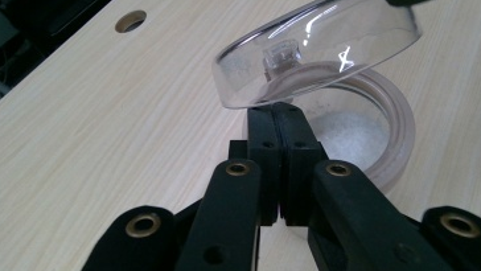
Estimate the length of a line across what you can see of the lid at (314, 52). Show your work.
True size ≈ 2.6 cm
Opposite edges: (296, 10), (328, 83)
Size in the image = sqrt((328 - 296)^2 + (83 - 10)^2) = 80 px
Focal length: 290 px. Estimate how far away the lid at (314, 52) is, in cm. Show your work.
Distance = focal length * true size / size in the image = 290 * 2.6 / 80 = 9.4 cm
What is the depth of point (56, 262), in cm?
23.2
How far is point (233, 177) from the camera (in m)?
0.072
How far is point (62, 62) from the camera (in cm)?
39.5
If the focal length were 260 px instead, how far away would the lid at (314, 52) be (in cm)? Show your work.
Distance = focal length * true size / size in the image = 260 * 2.6 / 80 = 8.4 cm
